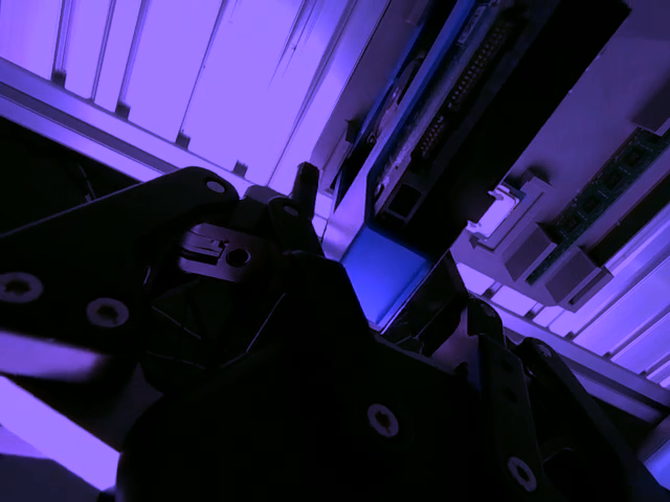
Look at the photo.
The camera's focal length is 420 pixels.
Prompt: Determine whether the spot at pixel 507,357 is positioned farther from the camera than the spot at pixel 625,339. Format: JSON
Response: {"answer": false}

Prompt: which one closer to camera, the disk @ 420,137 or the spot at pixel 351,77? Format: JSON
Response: {"answer": "disk @ 420,137"}

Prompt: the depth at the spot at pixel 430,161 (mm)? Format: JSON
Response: {"answer_mm": 102}

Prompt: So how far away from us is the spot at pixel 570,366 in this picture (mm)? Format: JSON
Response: {"answer_mm": 340}

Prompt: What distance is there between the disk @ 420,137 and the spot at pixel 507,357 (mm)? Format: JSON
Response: {"answer_mm": 58}

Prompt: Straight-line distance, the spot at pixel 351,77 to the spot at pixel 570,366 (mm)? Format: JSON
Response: {"answer_mm": 289}

